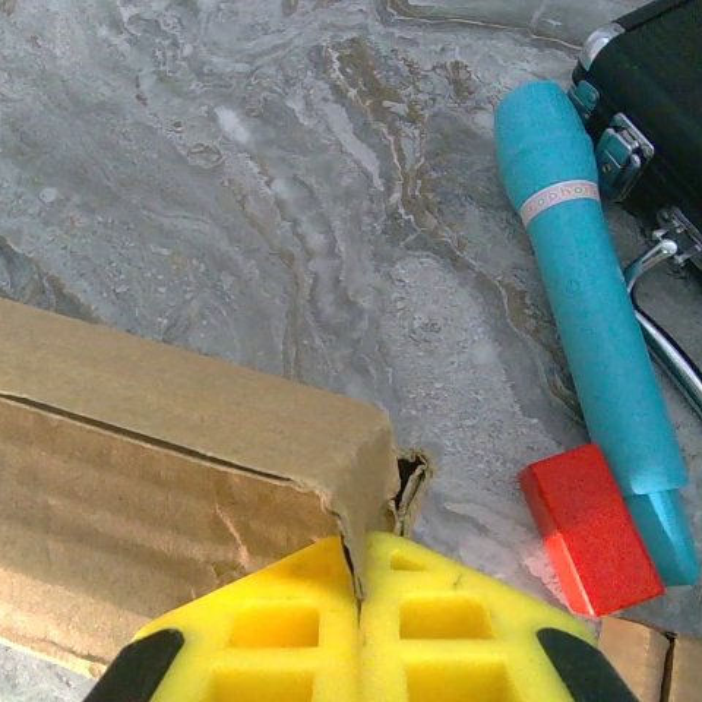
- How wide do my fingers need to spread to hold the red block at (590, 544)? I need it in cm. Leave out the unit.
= 3.8
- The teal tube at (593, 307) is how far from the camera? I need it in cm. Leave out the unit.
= 24.7
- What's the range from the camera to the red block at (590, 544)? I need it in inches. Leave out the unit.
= 8.5
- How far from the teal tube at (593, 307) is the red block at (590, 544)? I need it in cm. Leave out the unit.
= 9.8
